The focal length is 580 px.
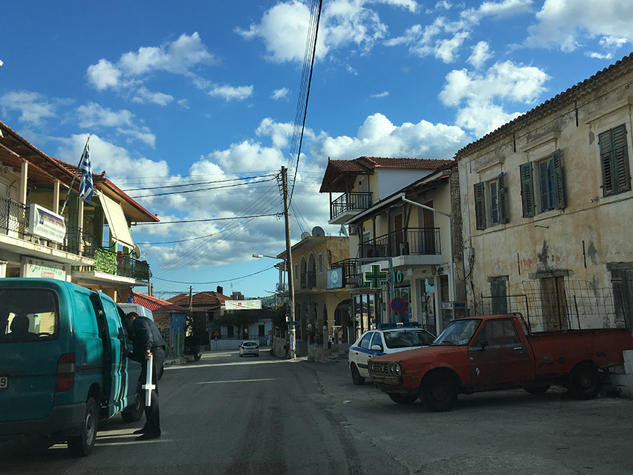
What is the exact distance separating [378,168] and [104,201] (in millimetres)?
14797

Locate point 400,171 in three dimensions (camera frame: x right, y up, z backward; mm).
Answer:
(4808, 3769, -33185)

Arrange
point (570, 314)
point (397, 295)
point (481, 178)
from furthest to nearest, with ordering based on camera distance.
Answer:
1. point (397, 295)
2. point (481, 178)
3. point (570, 314)

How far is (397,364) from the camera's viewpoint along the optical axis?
10662 millimetres

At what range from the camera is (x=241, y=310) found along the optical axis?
7463 cm

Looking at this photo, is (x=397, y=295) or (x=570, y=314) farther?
(x=397, y=295)

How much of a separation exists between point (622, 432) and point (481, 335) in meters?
3.51

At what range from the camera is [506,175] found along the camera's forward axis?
19065mm

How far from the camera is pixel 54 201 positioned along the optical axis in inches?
835

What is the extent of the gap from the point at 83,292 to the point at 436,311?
1990 centimetres

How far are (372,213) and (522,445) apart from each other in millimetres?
21707

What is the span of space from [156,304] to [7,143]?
72.8 ft

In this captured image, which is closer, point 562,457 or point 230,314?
point 562,457

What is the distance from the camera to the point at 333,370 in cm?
2439

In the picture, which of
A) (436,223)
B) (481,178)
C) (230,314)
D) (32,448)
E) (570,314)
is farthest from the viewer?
(230,314)

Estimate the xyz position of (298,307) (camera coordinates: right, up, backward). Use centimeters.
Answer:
(-172, -664, -5581)

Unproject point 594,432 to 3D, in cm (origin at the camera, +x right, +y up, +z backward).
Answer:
(378, -265, -793)

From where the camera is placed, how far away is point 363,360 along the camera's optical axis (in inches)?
664

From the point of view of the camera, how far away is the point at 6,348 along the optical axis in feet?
19.9

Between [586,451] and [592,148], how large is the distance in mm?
10281

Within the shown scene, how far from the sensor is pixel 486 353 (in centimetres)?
1095

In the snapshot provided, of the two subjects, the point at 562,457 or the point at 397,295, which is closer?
the point at 562,457

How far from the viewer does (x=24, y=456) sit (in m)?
7.05
